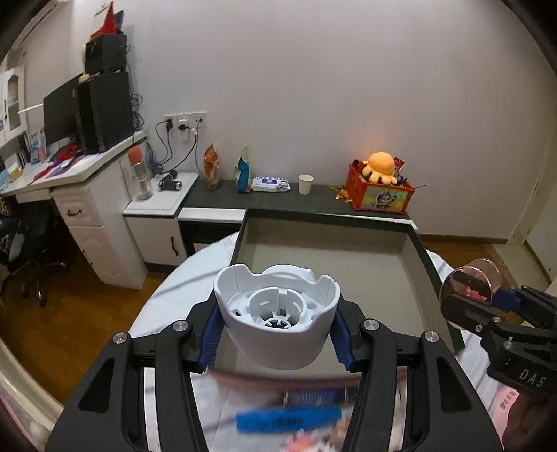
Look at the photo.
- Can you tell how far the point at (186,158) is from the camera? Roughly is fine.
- 109 centimetres.
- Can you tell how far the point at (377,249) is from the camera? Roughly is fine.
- 34 centimetres.
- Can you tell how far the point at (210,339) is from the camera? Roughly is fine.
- 8 centimetres.
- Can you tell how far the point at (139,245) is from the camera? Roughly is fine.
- 99 centimetres.
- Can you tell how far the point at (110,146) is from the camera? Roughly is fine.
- 72 centimetres.
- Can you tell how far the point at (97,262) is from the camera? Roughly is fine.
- 85 centimetres.
